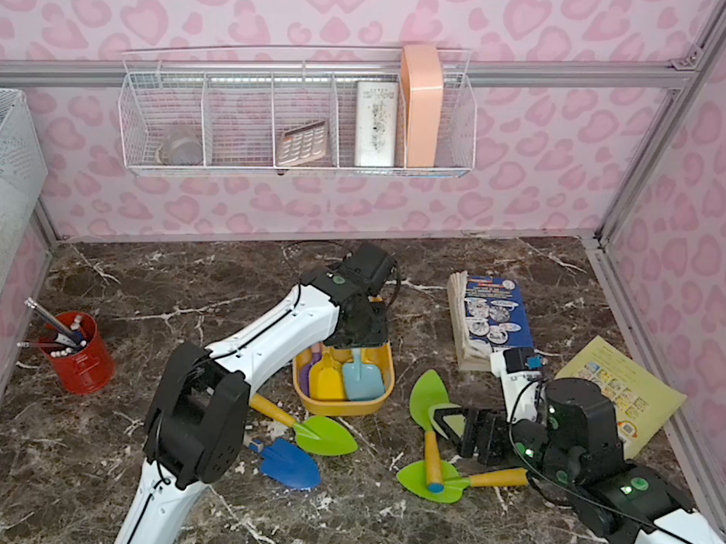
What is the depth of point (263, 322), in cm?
65.6
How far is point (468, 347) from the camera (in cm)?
101.7
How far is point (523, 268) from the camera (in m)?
1.183
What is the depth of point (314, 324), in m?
0.680
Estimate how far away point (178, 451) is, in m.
0.601
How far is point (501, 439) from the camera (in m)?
0.710
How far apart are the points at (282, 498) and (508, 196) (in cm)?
75.8
